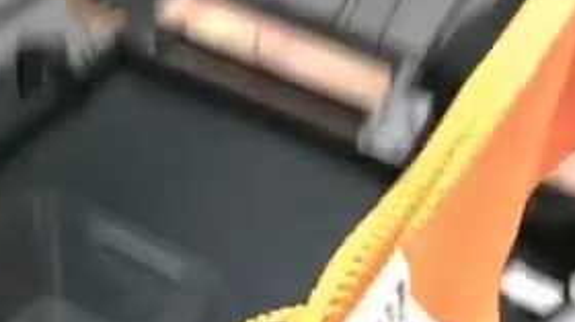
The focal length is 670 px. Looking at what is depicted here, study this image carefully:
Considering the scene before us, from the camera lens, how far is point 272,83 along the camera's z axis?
752 mm

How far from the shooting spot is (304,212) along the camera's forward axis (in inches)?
24.79

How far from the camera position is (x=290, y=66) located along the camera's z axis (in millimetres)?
786

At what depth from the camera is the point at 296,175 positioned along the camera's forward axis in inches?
26.20

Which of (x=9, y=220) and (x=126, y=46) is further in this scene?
(x=126, y=46)

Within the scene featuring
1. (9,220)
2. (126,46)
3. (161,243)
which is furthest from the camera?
(126,46)

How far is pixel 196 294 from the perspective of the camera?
43.2 centimetres

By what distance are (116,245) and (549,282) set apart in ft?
1.309

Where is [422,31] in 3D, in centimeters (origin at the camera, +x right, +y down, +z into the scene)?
(53.2, -50.9, 279.8)

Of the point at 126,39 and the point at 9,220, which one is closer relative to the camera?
the point at 9,220

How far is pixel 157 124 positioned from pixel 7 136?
14.9cm

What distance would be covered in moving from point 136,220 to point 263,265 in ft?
0.394

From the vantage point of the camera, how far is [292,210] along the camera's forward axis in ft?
2.057

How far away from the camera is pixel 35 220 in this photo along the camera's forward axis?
17.21 inches

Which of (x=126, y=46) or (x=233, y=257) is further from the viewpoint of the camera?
(x=126, y=46)

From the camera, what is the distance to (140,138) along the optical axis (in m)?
0.665

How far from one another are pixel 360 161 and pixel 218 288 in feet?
1.018

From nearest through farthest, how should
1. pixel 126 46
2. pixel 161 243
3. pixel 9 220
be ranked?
1. pixel 9 220
2. pixel 161 243
3. pixel 126 46

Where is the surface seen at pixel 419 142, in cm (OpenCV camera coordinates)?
(13.4, -1.7, 70.0)

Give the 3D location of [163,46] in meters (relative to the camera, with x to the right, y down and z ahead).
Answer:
(-0.141, -0.128, 0.760)

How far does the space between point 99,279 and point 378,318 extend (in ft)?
1.296

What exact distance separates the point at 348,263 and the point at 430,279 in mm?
22

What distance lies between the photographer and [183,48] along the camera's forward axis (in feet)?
2.525
